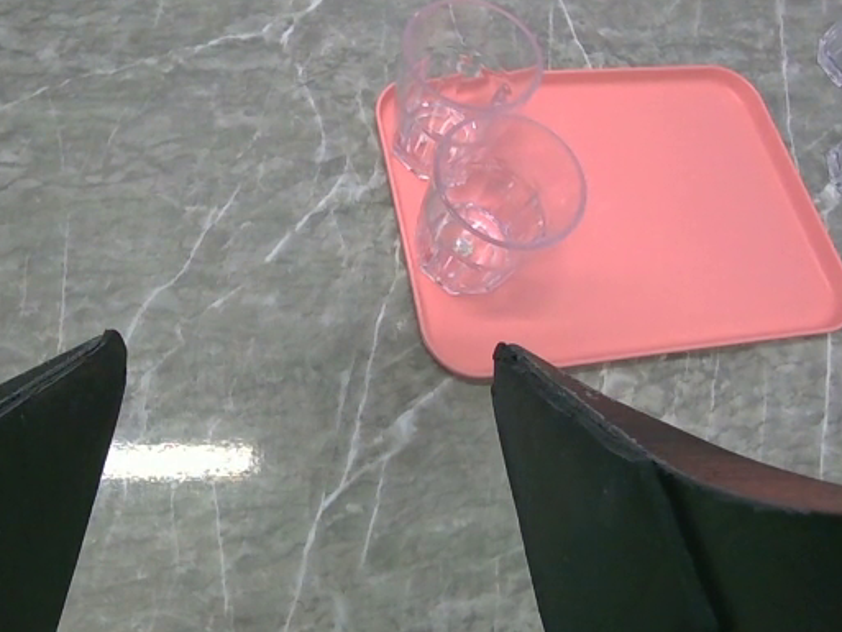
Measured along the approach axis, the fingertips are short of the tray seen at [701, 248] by 8.6 inches.
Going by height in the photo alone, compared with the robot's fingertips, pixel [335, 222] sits higher.
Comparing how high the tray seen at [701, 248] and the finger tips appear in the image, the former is higher.
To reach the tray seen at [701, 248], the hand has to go right.
